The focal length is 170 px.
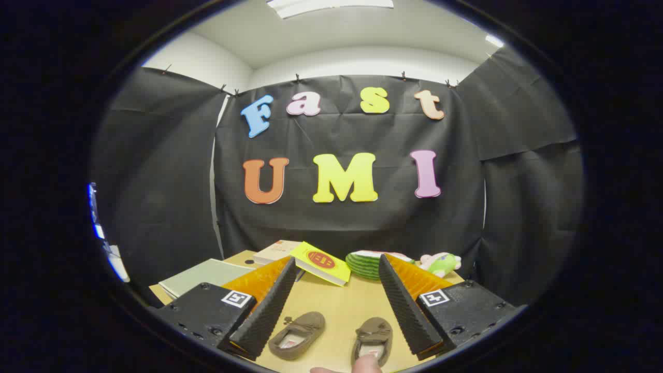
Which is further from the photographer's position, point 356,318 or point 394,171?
point 394,171

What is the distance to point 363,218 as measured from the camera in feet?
3.037

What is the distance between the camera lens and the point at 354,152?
3.153 feet

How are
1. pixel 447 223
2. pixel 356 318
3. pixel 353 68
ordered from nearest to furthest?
pixel 356 318
pixel 447 223
pixel 353 68

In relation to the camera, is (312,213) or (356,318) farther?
(312,213)

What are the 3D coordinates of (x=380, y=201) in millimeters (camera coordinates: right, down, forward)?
(239, 54, 923)

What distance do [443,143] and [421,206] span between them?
483 mm

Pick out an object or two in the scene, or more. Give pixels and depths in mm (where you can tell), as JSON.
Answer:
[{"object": "pale book", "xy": [274, 251], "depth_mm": 667}, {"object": "yellow book", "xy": [320, 263], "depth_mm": 620}, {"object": "green striped plush", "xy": [368, 264], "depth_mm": 609}, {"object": "grey-green book", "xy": [204, 275]}, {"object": "small green-pink toy", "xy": [440, 263], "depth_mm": 510}, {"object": "wooden table", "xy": [336, 305], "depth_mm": 429}]

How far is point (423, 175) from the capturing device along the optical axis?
0.904m

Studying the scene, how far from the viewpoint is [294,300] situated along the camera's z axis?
1.478 ft

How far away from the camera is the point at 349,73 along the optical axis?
1.057 metres

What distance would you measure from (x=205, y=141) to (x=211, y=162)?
0.200 meters

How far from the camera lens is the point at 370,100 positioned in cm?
96.7

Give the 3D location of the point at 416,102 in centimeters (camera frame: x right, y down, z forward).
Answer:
(54.1, -71.8, 92.9)

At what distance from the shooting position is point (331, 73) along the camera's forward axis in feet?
3.541

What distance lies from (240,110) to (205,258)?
1.335 meters

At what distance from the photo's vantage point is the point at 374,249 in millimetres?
911

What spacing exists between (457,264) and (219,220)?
1.463m
